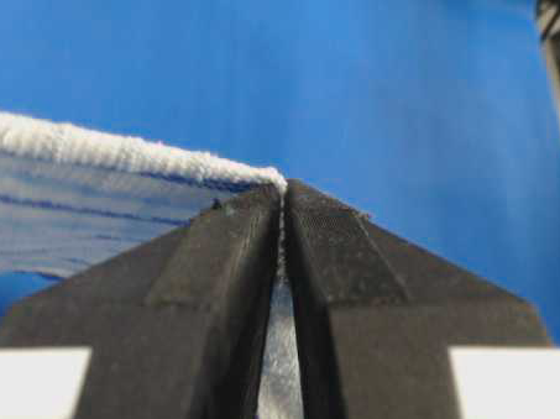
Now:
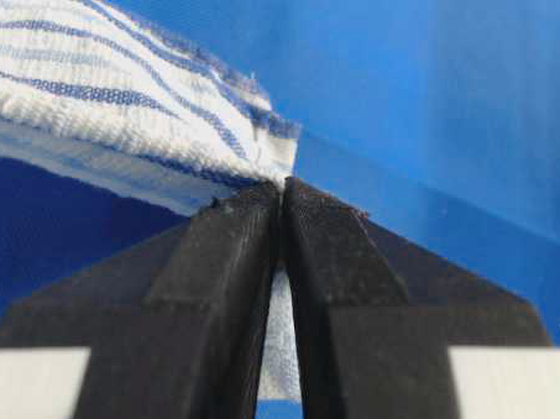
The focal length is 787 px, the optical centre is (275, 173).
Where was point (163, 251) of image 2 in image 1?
on the gripper
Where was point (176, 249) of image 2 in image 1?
on the gripper
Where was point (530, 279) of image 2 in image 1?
out of view
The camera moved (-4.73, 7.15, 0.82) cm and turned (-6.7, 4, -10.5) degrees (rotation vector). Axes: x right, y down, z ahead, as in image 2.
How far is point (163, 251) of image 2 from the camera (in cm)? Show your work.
Same point in image 1: it moves with the camera, so can't triangulate
Depth by eye: about 10.2 cm
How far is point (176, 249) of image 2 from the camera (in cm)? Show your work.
Same point in image 1: it moves with the camera, so can't triangulate
Depth by eye: about 10.3 cm
